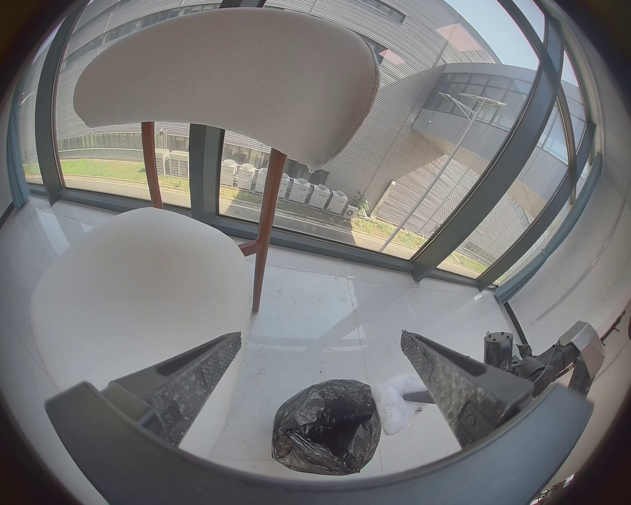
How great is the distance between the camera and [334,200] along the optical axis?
0.841 meters

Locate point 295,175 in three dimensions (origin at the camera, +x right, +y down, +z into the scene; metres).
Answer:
(-0.090, -0.343, 0.729)

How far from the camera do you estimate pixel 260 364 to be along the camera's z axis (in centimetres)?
52.6

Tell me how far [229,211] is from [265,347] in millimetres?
671

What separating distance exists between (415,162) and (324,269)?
0.758 m

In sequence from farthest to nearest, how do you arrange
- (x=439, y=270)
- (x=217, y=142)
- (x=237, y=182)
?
(x=439, y=270)
(x=237, y=182)
(x=217, y=142)

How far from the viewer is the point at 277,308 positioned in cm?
71.4

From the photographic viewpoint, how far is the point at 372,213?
3.002 ft

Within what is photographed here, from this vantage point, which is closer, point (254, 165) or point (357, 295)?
point (254, 165)

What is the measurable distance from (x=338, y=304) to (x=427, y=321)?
72.6 cm

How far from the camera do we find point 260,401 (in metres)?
0.434

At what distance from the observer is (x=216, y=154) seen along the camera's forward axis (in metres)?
0.565

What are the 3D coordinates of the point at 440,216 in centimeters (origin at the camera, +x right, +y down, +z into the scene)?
(83.0, -23.2, 97.1)

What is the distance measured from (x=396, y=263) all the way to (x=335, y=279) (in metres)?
0.546

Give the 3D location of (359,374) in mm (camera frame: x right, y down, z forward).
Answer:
(186, 528, 626)

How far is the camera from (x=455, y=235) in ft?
3.006

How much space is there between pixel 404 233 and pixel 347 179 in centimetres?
57.1

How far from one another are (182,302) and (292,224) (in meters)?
0.784

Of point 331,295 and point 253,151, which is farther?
point 331,295

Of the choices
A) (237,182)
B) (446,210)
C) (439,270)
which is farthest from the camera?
(439,270)

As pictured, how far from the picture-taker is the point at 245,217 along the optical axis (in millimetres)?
861

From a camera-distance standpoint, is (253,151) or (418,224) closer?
(253,151)

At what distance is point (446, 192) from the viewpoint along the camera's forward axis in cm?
84.3
